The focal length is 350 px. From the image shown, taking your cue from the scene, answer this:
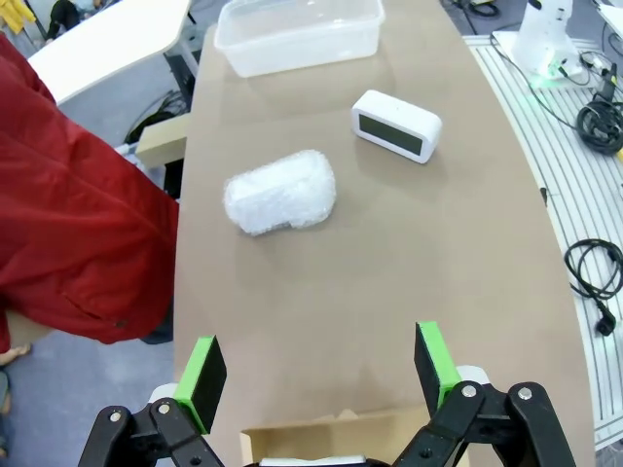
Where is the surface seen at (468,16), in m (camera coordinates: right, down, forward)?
(1.035, -1.494, 1.872)

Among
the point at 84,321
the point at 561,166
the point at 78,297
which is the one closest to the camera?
the point at 78,297

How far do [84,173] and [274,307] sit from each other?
0.37 metres

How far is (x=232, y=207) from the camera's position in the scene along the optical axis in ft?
1.55

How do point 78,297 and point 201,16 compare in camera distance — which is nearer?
point 78,297

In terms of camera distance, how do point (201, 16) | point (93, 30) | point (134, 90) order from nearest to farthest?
point (93, 30) → point (134, 90) → point (201, 16)

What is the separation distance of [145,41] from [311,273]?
87.6cm

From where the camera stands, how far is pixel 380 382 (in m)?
0.43

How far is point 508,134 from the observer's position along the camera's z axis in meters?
0.53

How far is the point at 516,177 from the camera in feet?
1.64

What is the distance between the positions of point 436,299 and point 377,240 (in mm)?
118

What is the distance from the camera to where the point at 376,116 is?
500 mm

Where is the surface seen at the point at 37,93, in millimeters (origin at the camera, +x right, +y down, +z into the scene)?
(-420, -221, 385)

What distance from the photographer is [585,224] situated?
0.58 m

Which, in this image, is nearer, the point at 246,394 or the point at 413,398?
the point at 413,398

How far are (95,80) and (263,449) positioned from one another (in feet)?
3.39

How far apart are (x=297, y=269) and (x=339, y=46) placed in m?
0.43

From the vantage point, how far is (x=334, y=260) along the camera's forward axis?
0.50m

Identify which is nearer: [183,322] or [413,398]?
[413,398]

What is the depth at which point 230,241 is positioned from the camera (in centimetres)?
53.8

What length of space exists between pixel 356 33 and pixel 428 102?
0.18 metres

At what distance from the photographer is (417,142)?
0.50 m

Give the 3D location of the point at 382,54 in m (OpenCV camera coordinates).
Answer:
(0.139, -0.376, 0.644)
